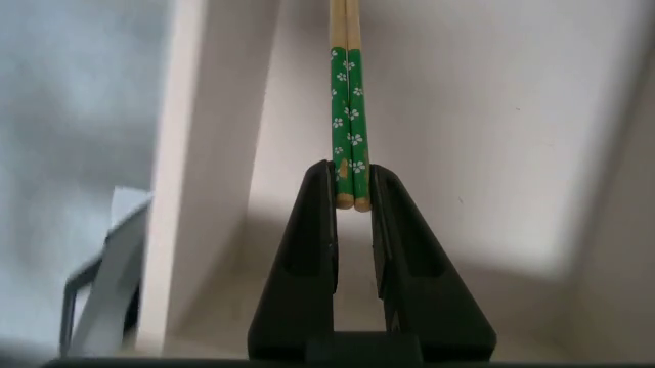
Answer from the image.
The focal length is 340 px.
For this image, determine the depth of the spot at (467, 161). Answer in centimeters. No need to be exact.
32
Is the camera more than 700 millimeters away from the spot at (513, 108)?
No.
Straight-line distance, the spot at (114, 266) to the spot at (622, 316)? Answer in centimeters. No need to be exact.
64
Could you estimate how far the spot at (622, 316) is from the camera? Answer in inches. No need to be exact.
10
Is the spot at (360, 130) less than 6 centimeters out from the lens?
No.
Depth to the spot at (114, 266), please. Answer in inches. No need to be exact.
21
